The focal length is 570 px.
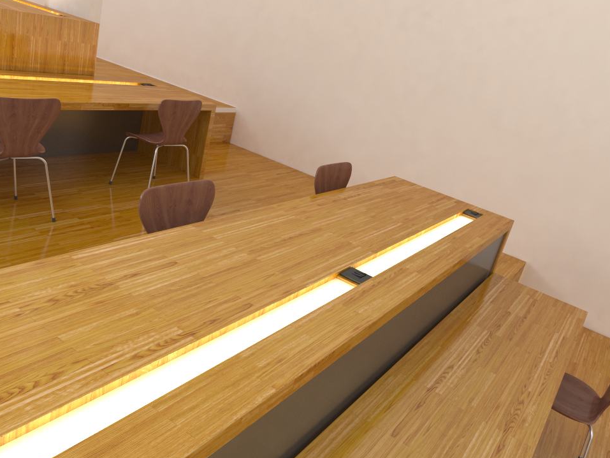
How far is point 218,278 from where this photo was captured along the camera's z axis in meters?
1.66

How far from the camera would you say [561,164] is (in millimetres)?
4297

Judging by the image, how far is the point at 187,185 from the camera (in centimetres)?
214

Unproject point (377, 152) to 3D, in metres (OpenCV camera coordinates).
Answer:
(0.65, -0.69, 5.08)

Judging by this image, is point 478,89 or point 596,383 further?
point 478,89

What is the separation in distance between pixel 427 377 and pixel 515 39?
3241 millimetres

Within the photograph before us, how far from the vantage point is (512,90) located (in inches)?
173

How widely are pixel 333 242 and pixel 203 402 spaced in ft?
3.64

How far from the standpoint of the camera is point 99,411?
42.5 inches

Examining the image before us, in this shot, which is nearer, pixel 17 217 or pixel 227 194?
pixel 17 217

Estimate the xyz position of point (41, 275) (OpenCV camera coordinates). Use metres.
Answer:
(-0.67, 0.12, 1.44)

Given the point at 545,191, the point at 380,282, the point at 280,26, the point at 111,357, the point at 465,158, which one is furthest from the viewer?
the point at 280,26

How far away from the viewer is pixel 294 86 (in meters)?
5.42

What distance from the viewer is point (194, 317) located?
143cm

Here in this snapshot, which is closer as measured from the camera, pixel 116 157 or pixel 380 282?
pixel 380 282

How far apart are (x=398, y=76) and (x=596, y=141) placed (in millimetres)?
1646

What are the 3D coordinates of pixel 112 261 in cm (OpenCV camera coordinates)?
(-55, 9, 160)

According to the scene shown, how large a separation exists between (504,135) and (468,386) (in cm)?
294

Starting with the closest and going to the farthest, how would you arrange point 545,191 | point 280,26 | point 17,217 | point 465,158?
point 17,217
point 545,191
point 465,158
point 280,26

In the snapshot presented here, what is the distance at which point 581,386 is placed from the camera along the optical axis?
269cm

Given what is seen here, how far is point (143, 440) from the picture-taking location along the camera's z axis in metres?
1.01

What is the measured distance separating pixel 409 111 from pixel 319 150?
97 centimetres

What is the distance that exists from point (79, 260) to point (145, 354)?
0.46 meters
